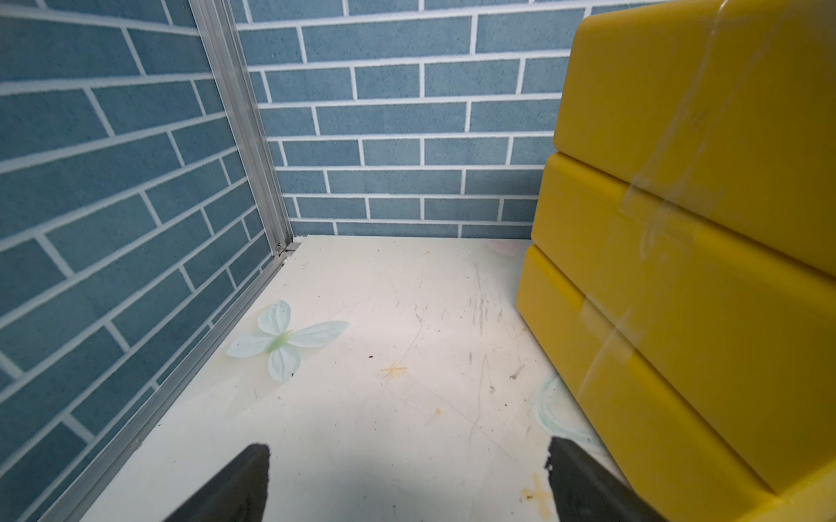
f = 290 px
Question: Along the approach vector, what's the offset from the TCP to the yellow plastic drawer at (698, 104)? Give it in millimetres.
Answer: 79 millimetres

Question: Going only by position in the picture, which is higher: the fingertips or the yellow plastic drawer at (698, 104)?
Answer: the yellow plastic drawer at (698, 104)

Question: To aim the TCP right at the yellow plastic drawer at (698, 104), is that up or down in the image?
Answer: up

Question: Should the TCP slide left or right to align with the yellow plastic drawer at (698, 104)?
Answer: right

